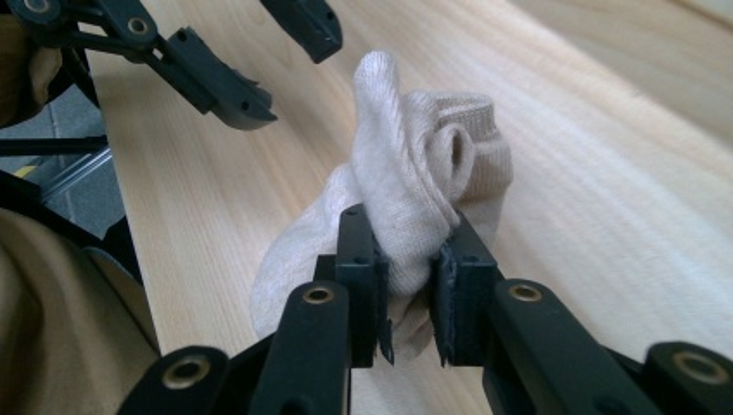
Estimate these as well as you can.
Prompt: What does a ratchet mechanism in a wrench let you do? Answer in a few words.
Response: Turn a fastener without repositioning the wrench

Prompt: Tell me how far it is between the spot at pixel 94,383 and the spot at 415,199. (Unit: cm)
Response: 20.0 centimetres or so.

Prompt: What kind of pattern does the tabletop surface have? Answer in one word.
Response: Woodgrain

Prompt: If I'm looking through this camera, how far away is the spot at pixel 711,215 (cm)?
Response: It's 13.0 centimetres away.

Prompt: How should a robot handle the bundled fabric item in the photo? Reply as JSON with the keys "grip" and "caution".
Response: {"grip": "gentle but firm, closing on a thick fold", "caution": "avoid snagging the knit on rough gripper edges"}

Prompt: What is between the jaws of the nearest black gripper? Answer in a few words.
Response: A bundled beige knitted item

